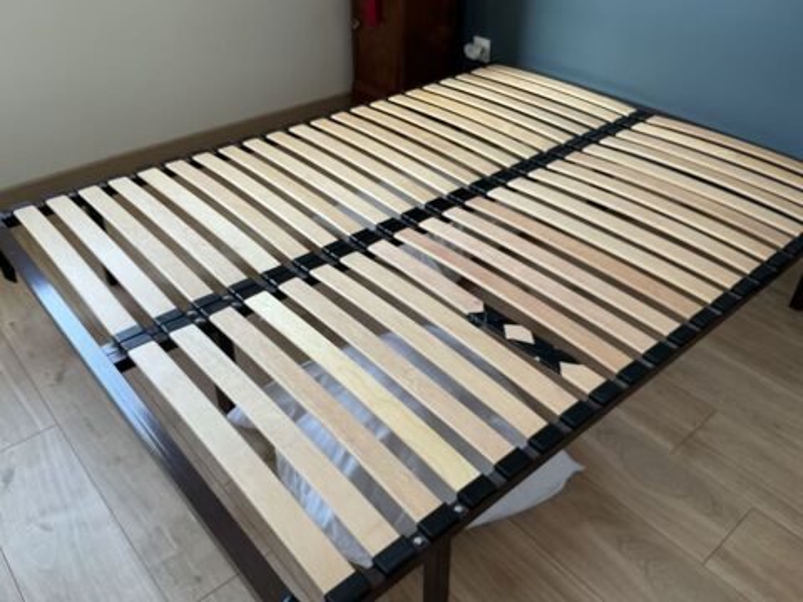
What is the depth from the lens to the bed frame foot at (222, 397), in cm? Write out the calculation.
Opposite edges: (220, 330), (227, 412)
True span across the view: about 18.3 cm
Span in the image = sqrt((227 - 220)^2 + (412 - 330)^2) = 82 px
Focal length: about 670 px
Depth = focal length * true span / span in the image = 670 * 18.3 / 82 = 149.5 cm
